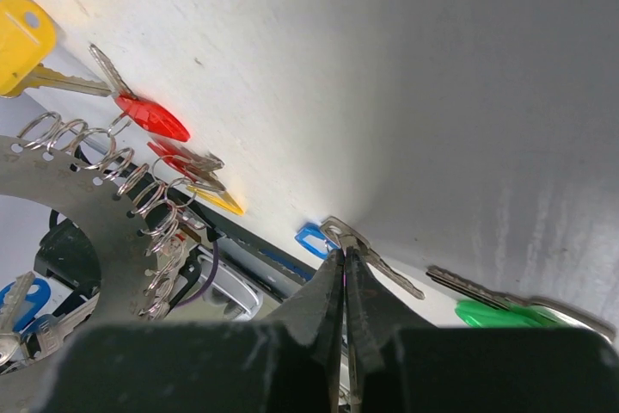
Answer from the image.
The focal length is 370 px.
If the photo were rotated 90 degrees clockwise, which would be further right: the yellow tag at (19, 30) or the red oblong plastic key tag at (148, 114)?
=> The yellow tag.
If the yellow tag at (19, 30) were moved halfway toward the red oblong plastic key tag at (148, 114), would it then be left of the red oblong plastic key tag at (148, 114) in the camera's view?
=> Yes.
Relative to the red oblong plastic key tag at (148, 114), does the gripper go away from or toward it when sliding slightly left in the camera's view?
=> Toward.
